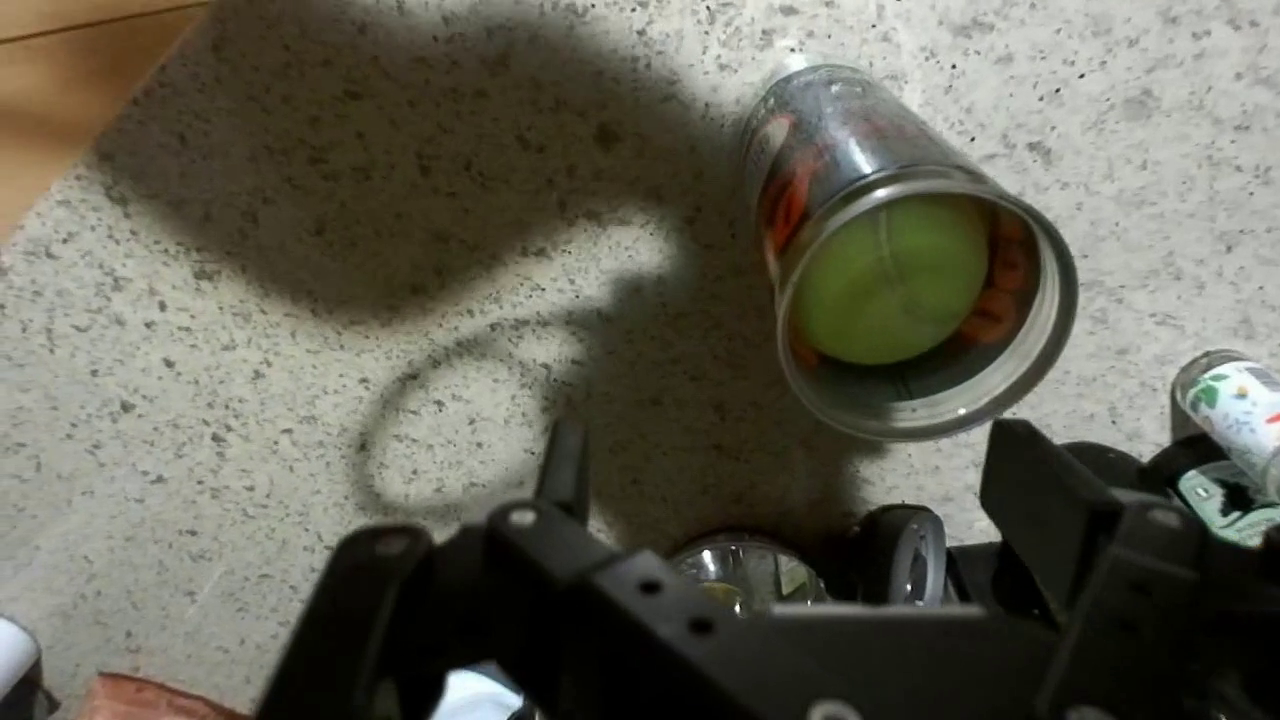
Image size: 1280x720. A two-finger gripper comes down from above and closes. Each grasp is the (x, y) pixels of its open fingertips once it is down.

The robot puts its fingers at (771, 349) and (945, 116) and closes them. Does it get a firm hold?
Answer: Yes

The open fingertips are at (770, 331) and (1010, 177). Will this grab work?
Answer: Yes

